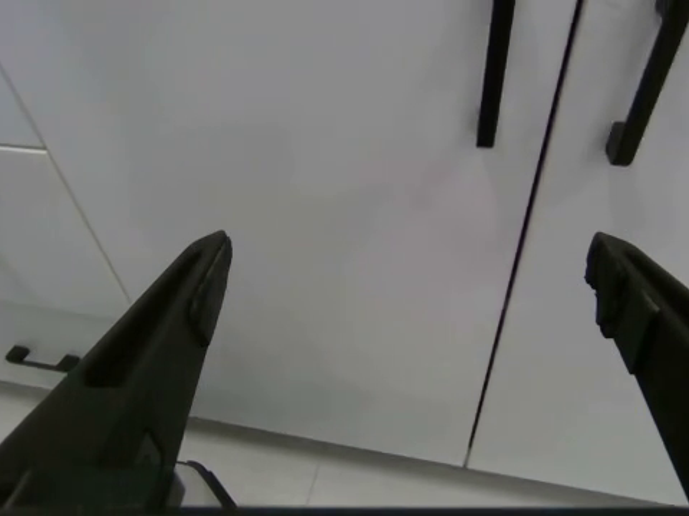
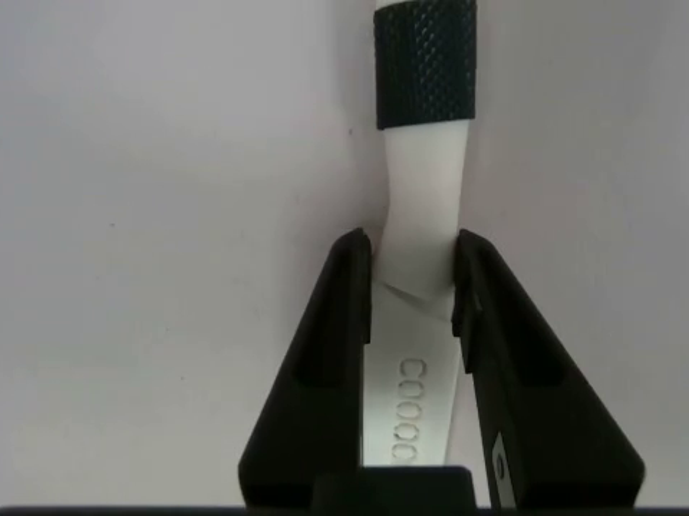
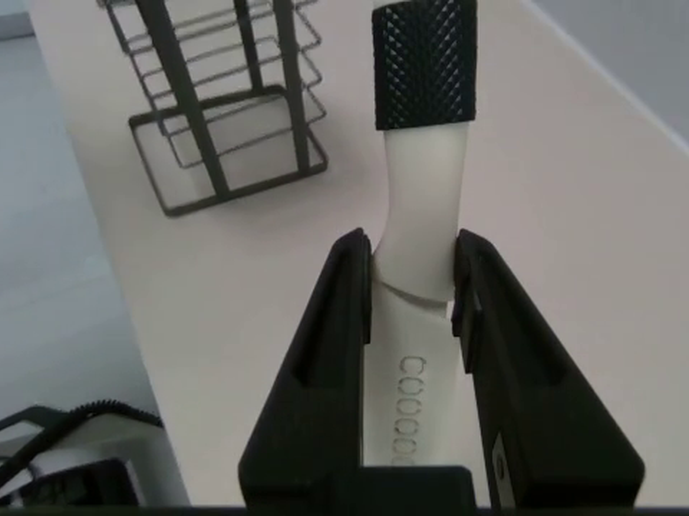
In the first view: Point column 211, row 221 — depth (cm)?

41.1cm

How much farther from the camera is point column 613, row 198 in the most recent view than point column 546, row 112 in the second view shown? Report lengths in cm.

30.8cm

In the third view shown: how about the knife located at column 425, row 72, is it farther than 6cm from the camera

yes

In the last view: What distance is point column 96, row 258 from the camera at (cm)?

121.6cm

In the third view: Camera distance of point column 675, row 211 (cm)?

41.5cm

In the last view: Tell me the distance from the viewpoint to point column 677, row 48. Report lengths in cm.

46.9cm

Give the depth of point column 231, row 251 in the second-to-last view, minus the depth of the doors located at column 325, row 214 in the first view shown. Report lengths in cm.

-24.7cm

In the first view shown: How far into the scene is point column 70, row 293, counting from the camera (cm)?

55.9cm

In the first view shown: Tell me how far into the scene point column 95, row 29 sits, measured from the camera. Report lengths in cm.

31.1cm

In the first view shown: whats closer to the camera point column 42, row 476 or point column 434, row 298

point column 42, row 476

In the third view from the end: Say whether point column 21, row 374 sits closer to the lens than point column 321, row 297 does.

no

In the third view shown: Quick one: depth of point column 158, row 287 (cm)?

36.3cm

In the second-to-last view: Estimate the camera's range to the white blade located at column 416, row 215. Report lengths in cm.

11.4cm

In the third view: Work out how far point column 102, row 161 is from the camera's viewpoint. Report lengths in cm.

42.1cm

